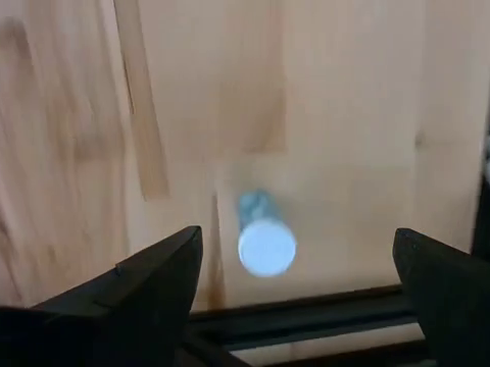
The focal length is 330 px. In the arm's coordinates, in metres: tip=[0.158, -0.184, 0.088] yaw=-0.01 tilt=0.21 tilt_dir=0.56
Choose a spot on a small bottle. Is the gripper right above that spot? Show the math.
Small bottle: pixel (264, 237)
Where the gripper would land: (262, 177)
Gap right in the picture ≈ -0.008 m
Gap up in the picture ≈ -0.015 m
Picture right, in the arm's axes = (cos(yaw), sin(yaw)) = (cos(-0.01), sin(-0.01)) = (1.000, -0.010)
Picture up, in the arm's axes = (-sin(yaw), cos(yaw)) = (0.010, 1.000)
Move = gap right × picture right + gap up × picture up = -0.008 × (1.000, -0.010) + (-0.015) × (0.010, 1.000) = (-0.008, -0.015) m
Target = tip + move = (0.158, -0.184) + (-0.008, -0.015) = (0.150, -0.199) m
Length of the move = √((-0.008)² + (-0.015)²) = 0.017 m
Lined up (within 0.02 m)? 0.017 < 0.02, so yes
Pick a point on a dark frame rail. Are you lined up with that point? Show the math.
Dark frame rail: pixel (355, 312)
Where the gripper would land: (262, 177)
Gap right in the picture ≈ 0.063 m
Gap up in the picture ≈ -0.098 m
Picture right, in the arm's axes = (cos(yaw), sin(yaw)) = (cos(-0.01), sin(-0.01)) = (1.000, -0.010)
Picture up, in the arm's axes = (-sin(yaw), cos(yaw)) = (0.010, 1.000)
Move = gap right × picture right + gap up × picture up = 0.063 × (1.000, -0.010) + (-0.098) × (0.010, 1.000) = (0.062, -0.099) m
Target = tip + move = (0.158, -0.184) + (0.062, -0.099) = (0.220, -0.283) m
Length of the move = √(0.062² + (-0.099)²) = 0.117 m
Lined up (within 0.02 m)? 0.117 ≥ 0.02, so no
